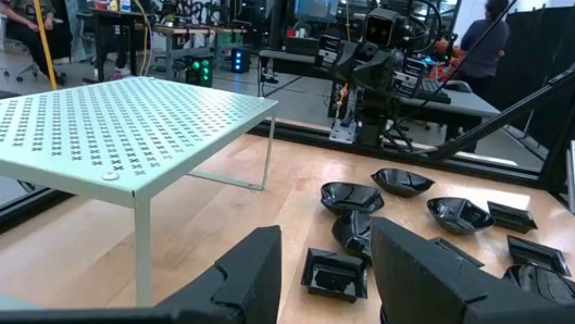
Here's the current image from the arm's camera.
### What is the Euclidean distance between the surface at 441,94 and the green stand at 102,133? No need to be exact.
109 centimeters

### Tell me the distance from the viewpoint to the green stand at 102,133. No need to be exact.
28 centimeters

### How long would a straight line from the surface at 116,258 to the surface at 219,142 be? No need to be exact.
16 centimeters

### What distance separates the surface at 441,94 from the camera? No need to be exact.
114 centimeters

